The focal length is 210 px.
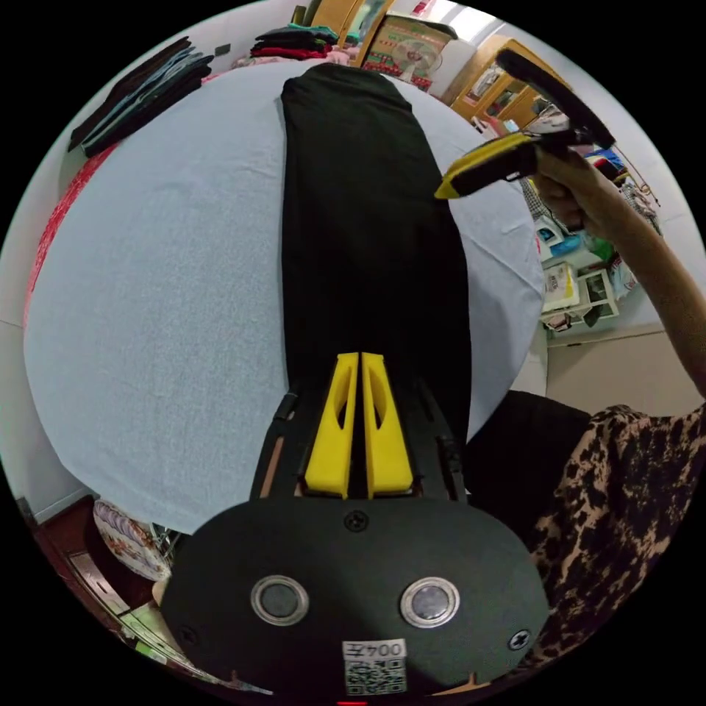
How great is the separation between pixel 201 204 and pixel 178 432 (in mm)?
213

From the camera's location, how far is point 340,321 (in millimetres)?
160

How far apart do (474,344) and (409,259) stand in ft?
0.357

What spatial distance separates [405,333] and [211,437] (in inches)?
7.08

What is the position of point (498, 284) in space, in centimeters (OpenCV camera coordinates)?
(17.9, -9.3, 21.2)

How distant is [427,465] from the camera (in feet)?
0.210

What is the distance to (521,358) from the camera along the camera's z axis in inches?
8.55

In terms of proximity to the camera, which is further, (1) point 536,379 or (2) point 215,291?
(1) point 536,379

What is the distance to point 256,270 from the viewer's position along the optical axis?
5.82 inches

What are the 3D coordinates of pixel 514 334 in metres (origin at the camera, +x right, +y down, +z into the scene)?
(0.201, -0.032, 0.215)

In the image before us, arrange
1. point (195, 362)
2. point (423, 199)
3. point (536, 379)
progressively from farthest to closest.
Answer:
1. point (536, 379)
2. point (423, 199)
3. point (195, 362)

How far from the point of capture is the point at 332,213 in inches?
6.42

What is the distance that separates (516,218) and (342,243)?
1.126 feet

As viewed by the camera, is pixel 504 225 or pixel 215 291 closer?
pixel 215 291

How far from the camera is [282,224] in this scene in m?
0.155

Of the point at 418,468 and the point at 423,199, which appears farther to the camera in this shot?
the point at 423,199

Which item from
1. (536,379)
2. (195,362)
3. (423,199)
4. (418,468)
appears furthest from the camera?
(536,379)

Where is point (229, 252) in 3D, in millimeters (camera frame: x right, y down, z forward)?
(-106, -90, 143)

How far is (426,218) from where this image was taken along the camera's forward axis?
0.188 m

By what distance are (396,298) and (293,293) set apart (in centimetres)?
8.6

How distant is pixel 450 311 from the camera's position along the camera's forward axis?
18.6cm

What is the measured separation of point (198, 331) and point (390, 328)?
0.156m

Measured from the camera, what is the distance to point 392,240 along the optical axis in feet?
0.573
